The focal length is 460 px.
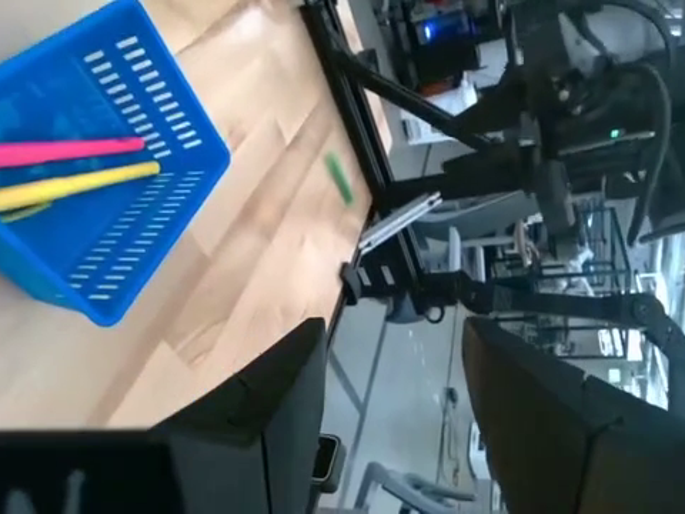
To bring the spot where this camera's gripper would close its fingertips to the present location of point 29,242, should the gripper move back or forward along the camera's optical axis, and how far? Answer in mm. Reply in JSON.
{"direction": "forward", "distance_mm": 143}

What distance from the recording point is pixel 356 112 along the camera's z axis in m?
0.667

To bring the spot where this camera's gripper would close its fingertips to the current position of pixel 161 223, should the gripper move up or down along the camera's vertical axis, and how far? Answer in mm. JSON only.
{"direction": "up", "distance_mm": 40}

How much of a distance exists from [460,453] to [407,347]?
6.028ft

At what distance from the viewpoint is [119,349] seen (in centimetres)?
29.9

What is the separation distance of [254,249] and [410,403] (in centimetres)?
338.6

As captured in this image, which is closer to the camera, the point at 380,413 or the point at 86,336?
the point at 86,336

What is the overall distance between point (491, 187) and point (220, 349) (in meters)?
0.476

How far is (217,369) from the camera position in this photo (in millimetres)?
381

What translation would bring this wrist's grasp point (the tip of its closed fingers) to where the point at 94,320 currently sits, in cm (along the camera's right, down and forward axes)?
(-13.0, 1.0, 11.2)

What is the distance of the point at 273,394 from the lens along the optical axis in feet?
0.222

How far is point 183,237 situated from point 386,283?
54.4 cm

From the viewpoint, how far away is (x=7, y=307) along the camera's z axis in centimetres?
24.1

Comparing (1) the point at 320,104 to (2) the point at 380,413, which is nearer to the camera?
(1) the point at 320,104

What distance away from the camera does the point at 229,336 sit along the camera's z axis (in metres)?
0.398

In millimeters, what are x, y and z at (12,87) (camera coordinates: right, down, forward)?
(-175, -90, 249)

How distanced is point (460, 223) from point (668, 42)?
152.1cm

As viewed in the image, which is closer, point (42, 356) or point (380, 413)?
point (42, 356)

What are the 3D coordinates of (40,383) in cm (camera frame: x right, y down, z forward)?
(-16.3, 6.9, 25.2)

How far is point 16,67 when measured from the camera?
20.0 centimetres

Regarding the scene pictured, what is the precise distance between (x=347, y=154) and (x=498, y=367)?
2.004 ft

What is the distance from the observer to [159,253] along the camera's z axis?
0.855ft

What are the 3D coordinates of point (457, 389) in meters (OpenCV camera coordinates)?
(1.268, 1.456, 5.032)

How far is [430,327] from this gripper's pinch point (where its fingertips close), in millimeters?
4334

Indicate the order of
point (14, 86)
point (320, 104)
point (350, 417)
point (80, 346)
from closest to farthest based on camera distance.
point (14, 86)
point (80, 346)
point (320, 104)
point (350, 417)

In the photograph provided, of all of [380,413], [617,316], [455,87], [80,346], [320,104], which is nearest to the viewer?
[80,346]

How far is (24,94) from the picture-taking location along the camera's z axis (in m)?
0.257
